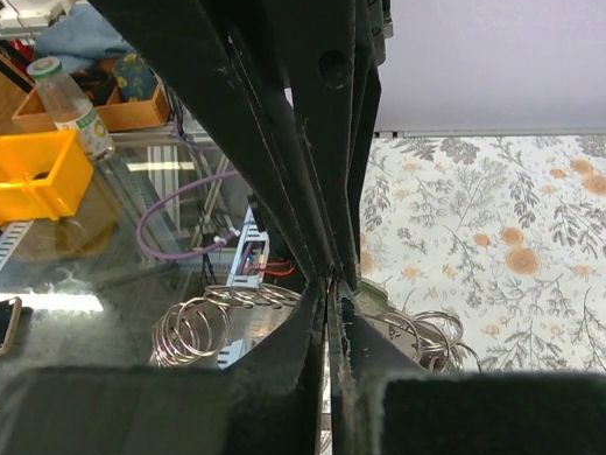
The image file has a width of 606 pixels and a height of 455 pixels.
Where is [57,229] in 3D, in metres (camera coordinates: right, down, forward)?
(-0.364, 0.003, 0.698)

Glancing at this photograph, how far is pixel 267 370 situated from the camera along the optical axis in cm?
7.6

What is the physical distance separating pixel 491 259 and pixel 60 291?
1.834 ft

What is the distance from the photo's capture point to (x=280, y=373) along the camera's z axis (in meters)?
0.075

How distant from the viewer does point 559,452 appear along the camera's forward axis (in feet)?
0.096

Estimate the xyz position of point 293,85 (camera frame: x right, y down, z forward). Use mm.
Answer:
(-2, -34, 111)

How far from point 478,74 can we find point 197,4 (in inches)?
27.64

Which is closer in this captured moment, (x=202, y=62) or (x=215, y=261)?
(x=202, y=62)

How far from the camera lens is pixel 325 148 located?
123 mm

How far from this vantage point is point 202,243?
2.094 feet

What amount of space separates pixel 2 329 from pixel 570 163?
0.786m

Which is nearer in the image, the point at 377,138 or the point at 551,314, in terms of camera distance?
the point at 551,314

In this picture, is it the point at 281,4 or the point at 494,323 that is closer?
the point at 281,4

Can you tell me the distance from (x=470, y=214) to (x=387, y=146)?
0.185 meters

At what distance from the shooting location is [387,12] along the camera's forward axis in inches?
6.00

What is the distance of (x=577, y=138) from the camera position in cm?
67.0

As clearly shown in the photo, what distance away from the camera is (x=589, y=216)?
57.0cm

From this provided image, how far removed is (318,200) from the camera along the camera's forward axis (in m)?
0.135

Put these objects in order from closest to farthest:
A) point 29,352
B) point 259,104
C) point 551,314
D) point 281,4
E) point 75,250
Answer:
point 281,4, point 259,104, point 551,314, point 29,352, point 75,250

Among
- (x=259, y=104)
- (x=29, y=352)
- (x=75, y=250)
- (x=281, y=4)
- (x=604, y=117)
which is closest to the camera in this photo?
(x=281, y=4)

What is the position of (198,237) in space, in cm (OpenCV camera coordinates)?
(-14.4, 1.4, 64.6)

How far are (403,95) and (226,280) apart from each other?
41.9cm
